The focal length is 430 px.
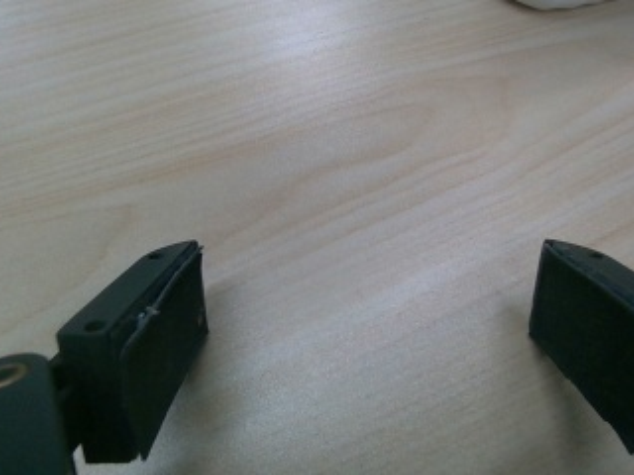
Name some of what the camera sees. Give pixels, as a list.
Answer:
- holder (555,4)

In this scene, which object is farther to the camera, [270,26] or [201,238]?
[270,26]

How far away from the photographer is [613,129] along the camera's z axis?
13.3cm

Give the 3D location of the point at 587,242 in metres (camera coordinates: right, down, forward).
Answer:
(0.073, 0.001, 0.114)

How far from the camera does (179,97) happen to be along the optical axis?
0.465 ft

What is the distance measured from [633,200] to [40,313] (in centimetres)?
16.2

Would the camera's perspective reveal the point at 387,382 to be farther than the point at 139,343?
Yes

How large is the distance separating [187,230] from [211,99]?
0.049 meters

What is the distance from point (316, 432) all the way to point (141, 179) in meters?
0.085

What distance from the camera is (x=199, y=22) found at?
161 millimetres

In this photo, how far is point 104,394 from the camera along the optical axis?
6.2 cm

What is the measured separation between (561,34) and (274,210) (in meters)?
0.128

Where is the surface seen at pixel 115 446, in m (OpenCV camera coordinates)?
(-0.030, 0.031, 0.065)

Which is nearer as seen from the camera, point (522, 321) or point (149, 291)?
point (149, 291)

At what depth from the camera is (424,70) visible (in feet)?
0.481

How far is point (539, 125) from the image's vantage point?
0.134 m

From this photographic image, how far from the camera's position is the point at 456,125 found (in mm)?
134

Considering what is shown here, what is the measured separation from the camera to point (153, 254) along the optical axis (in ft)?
0.278
